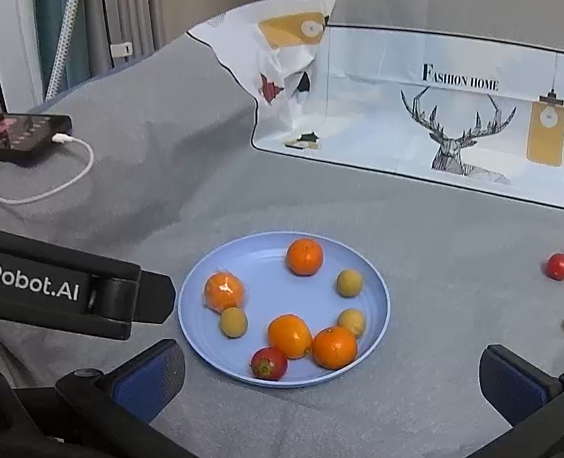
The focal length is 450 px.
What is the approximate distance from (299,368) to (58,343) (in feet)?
0.740

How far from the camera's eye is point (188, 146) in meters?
0.548

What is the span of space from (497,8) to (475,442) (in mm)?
624

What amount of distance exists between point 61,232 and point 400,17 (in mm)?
597

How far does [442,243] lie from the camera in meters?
0.516

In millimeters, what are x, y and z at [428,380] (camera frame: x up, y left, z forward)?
(-131, -124, 363)

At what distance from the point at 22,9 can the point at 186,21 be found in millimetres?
439

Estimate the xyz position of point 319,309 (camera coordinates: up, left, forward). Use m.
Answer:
(-0.077, -0.035, 0.434)

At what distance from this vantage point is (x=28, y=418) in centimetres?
7.0

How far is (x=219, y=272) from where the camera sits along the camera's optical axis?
17.16 inches

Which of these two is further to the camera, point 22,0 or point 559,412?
point 22,0

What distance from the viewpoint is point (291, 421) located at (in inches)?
13.31

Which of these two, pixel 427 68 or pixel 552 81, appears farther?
pixel 427 68

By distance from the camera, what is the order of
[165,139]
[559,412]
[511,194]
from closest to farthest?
1. [559,412]
2. [165,139]
3. [511,194]

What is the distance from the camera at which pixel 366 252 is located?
508 mm

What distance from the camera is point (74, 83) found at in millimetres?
912

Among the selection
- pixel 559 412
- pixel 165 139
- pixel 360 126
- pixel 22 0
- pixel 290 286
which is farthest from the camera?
pixel 22 0

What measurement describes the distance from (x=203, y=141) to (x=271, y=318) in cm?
26.0

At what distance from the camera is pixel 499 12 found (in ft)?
1.971

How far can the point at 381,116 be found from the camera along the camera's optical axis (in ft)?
2.458

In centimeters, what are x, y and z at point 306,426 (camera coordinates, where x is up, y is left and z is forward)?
(-15.4, -1.7, 33.4)

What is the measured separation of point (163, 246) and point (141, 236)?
29 mm

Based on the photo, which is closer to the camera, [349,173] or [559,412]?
[559,412]
